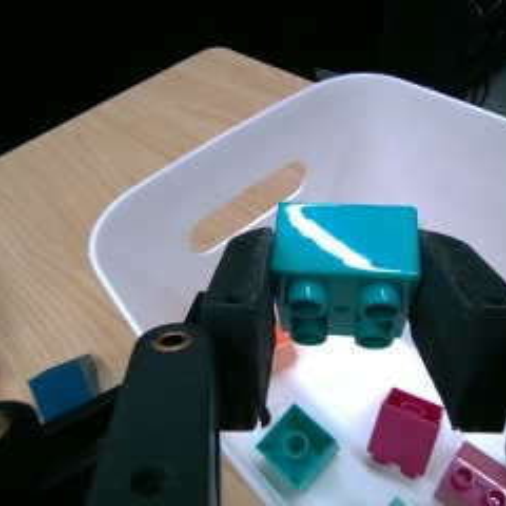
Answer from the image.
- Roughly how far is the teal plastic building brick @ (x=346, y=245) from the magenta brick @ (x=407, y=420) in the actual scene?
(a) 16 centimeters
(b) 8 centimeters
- a
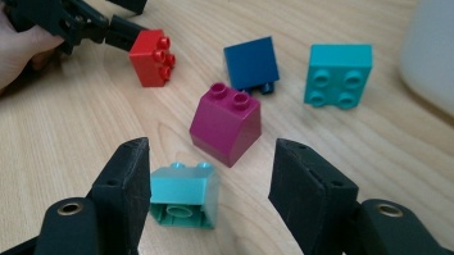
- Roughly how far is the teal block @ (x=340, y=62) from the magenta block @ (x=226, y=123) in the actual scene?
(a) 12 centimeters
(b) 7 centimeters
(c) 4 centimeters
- b
